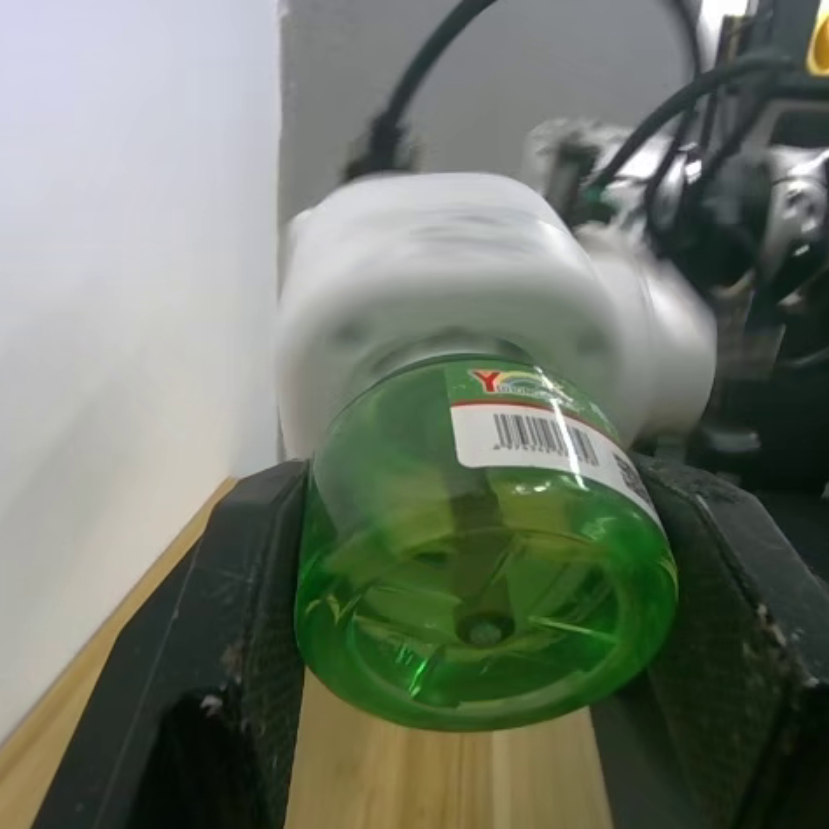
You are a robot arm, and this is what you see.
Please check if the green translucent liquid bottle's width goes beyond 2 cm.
Yes.
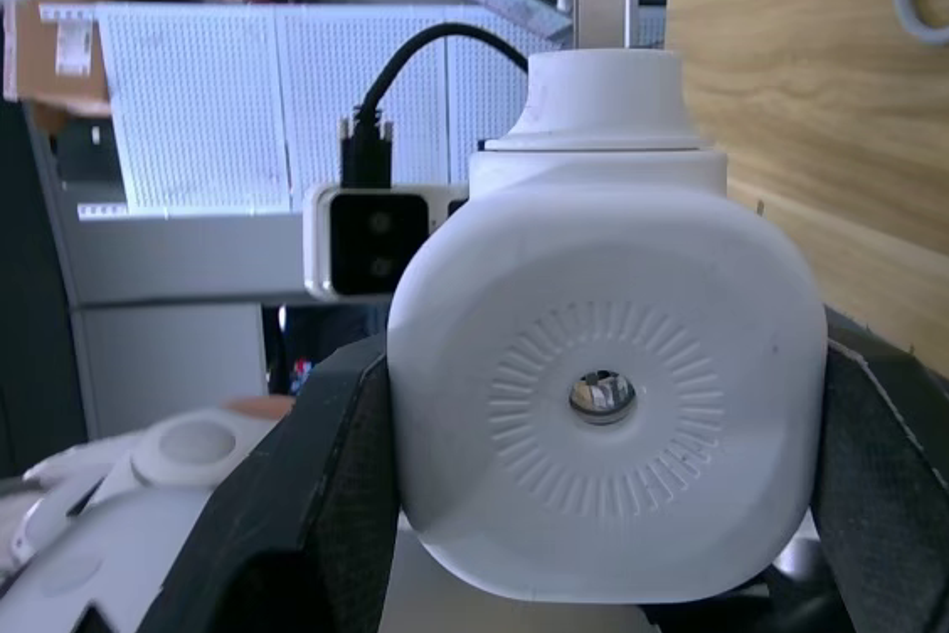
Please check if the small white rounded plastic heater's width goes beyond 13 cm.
No.
